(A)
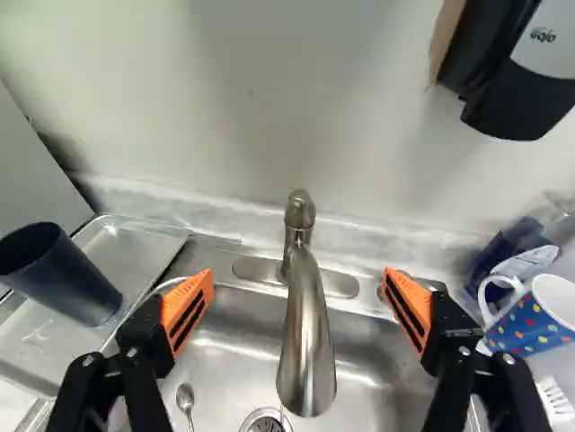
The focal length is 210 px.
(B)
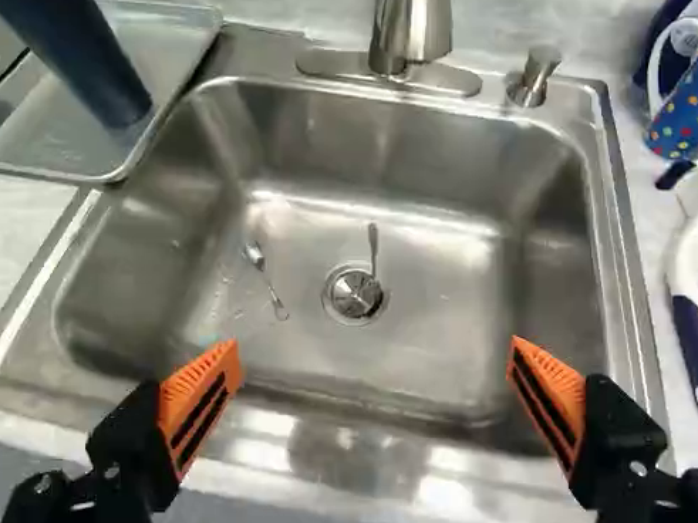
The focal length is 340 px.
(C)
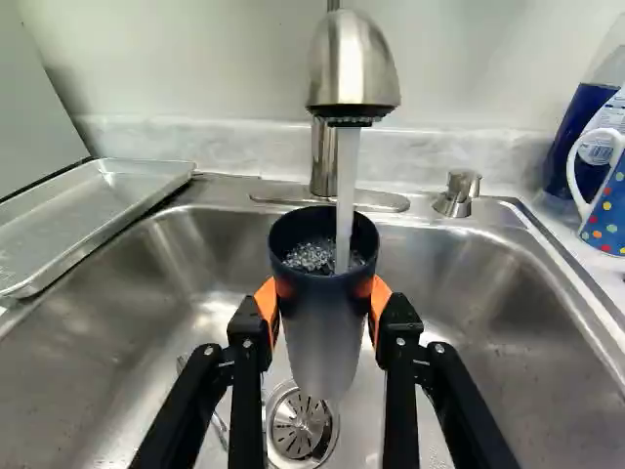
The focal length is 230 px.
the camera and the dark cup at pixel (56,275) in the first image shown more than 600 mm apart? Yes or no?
no

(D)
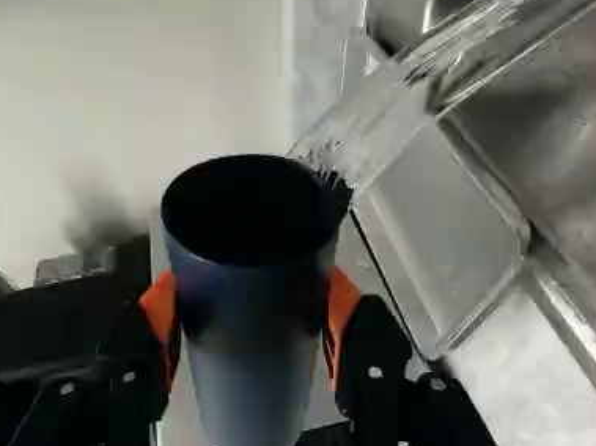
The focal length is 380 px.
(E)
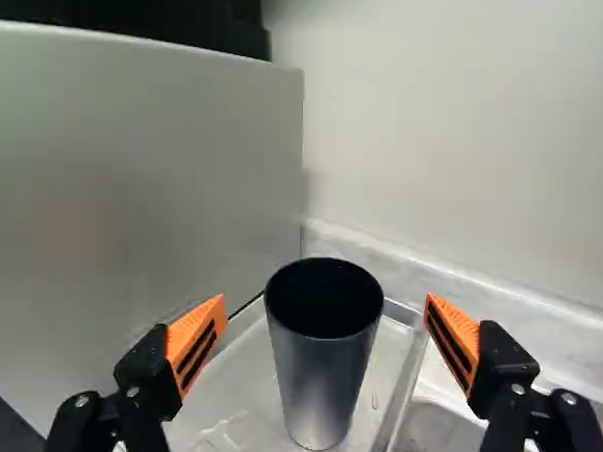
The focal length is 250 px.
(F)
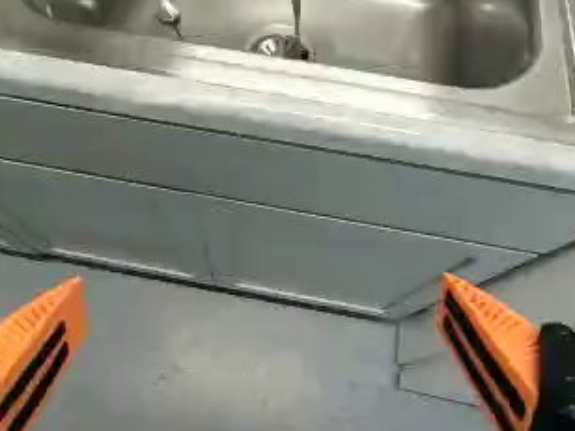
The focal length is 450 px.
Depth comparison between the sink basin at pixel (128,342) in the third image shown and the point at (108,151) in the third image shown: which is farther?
I'd go with the point at (108,151) in the third image shown.

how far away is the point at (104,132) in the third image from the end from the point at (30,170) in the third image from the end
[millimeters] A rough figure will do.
Straight line: 137 mm.

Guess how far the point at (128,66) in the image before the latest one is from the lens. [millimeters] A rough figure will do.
180 mm, roughly.

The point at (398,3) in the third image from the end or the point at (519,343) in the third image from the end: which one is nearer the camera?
The point at (519,343) in the third image from the end.

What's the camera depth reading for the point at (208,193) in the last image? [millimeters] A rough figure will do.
About 558 mm.

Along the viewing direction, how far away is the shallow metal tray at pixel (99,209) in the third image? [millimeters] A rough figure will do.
The shallow metal tray at pixel (99,209) in the third image sits about 366 mm away.

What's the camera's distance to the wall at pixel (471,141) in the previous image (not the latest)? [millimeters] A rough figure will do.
Looks like 294 mm.

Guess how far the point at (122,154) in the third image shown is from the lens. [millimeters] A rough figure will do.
Looks like 476 mm.

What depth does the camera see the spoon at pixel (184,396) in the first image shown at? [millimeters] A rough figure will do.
Looks like 454 mm.

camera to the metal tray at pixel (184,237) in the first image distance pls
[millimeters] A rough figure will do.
About 469 mm from the camera.

